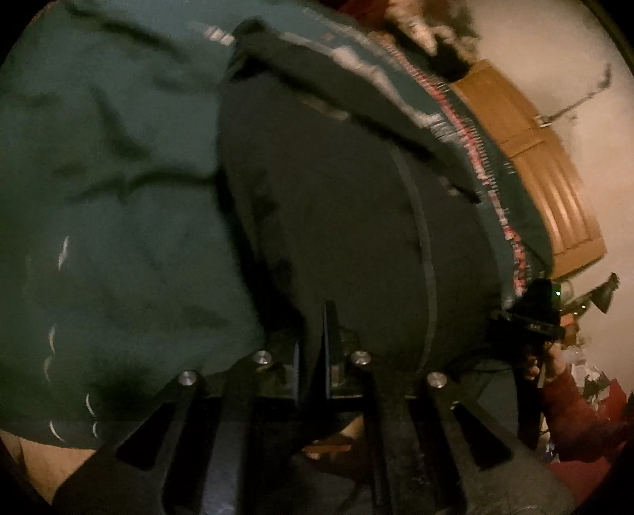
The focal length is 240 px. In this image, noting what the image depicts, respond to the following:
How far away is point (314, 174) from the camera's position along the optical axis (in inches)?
6.71

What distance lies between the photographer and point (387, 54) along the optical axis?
2.271 ft

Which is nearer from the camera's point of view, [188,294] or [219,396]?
[219,396]

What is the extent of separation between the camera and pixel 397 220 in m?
0.224

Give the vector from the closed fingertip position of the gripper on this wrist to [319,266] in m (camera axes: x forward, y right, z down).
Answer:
(0.013, 0.004, -0.028)

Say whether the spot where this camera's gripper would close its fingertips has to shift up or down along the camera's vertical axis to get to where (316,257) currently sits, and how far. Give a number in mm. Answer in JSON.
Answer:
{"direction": "up", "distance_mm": 33}

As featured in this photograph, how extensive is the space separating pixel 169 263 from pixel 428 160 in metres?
0.422

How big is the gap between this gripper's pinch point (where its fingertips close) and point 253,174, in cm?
8.7

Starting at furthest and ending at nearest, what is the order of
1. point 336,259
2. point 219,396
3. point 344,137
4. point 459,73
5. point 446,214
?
point 459,73 → point 446,214 → point 344,137 → point 336,259 → point 219,396

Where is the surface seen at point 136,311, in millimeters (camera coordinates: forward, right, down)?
(84, -77, 25)

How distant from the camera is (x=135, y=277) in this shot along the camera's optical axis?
0.291 feet

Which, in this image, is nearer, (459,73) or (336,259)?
(336,259)

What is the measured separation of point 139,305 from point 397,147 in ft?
1.142

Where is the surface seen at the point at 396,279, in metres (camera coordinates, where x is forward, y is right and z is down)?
(0.193, 0.069, 0.020)

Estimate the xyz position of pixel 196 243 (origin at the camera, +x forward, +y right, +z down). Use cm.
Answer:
(11.1, -5.7, -0.6)

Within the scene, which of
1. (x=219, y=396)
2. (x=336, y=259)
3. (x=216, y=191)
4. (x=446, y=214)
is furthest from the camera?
(x=446, y=214)

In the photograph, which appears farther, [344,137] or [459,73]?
[459,73]

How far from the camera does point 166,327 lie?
90 millimetres

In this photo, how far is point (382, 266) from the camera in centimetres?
18.6

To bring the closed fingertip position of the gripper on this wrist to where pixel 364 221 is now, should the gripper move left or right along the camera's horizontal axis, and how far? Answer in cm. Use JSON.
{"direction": "right", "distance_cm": 4.2}

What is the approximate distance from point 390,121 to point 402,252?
0.708ft

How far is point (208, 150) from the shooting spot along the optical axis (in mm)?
126

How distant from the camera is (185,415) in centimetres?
5.2

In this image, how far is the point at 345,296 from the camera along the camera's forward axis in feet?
0.494

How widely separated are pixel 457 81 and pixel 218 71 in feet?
5.745

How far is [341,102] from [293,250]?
0.215m

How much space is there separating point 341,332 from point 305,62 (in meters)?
0.297
